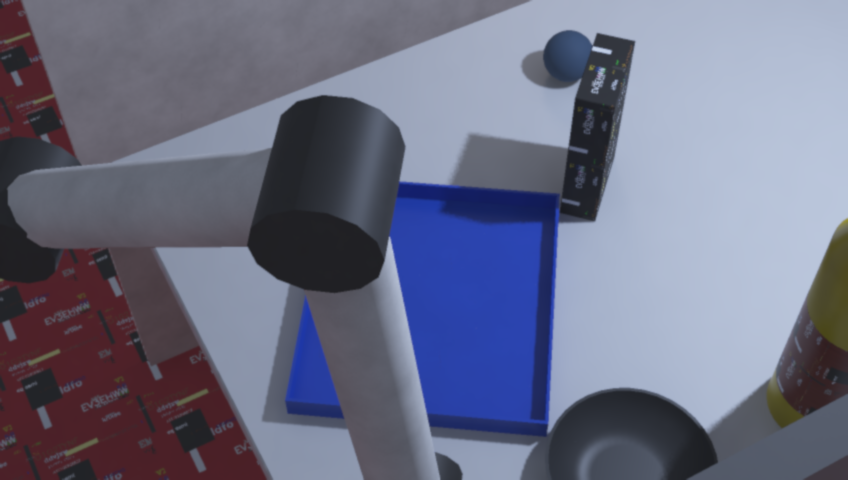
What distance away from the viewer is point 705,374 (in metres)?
1.168

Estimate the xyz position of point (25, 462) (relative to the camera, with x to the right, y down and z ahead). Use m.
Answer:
(-0.625, 0.349, 1.957)

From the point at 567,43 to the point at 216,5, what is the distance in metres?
0.471

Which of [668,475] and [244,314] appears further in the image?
[244,314]

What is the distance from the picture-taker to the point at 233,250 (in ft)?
4.121

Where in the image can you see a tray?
(463,309)

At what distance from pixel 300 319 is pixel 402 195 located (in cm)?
17.8

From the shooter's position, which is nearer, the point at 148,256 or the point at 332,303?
the point at 332,303

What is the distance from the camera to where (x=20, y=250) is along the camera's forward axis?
0.813m

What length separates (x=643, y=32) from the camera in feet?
4.721

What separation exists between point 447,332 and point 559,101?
328 millimetres

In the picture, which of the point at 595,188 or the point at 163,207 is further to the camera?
the point at 595,188

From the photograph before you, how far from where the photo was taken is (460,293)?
1220mm

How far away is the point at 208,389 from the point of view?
203.4cm

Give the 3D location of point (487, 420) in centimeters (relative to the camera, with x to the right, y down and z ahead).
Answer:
(5.7, 16.1, 111.6)

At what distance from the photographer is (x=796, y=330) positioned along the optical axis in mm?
1057

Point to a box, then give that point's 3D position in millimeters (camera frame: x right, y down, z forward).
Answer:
(596, 125), at (161, -107, 1163)

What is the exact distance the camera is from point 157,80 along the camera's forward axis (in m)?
1.603

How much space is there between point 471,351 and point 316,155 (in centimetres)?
61.0
